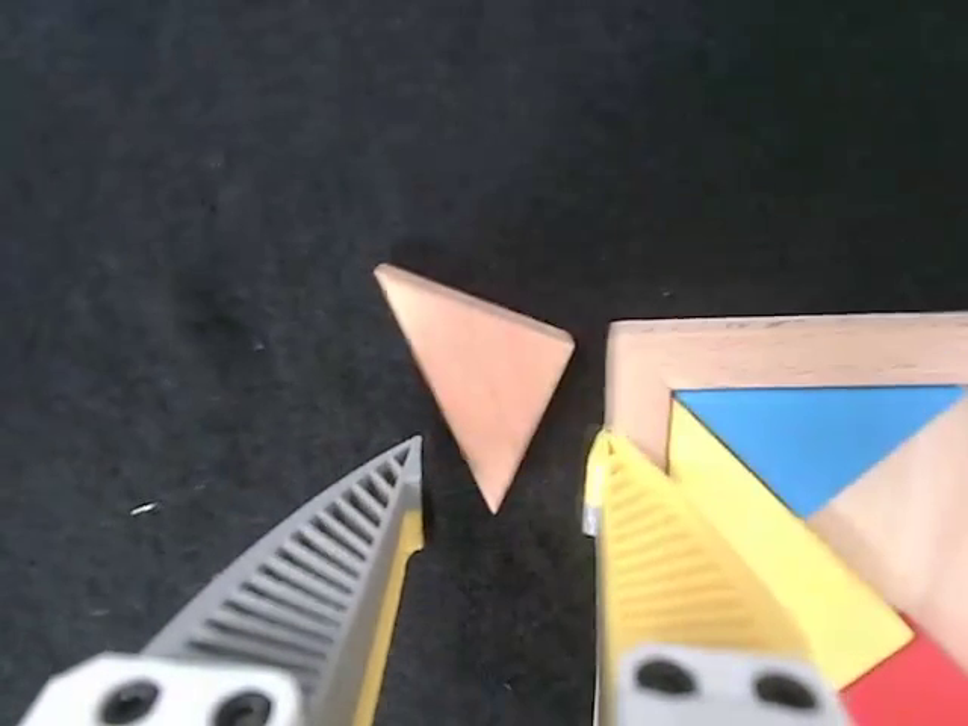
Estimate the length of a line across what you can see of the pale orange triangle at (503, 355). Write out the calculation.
Actual size ≈ 2.5 cm
Edges: (432, 391), (558, 328)
Size in pixels = √((558 − 432)² + (391 − 328)²) = 141 px
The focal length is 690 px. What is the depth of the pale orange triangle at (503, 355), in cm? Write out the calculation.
Depth = focal length × actual size / size in pixels = 690 × 2.5 / 141 = 12.2 cm
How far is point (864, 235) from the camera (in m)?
0.114
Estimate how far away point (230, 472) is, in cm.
12.7
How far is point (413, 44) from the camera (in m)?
0.107
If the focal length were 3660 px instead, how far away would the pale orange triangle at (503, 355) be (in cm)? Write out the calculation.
Depth = focal length × actual size / size in pixels = 3660 × 2.5 / 141 = 64.9 cm
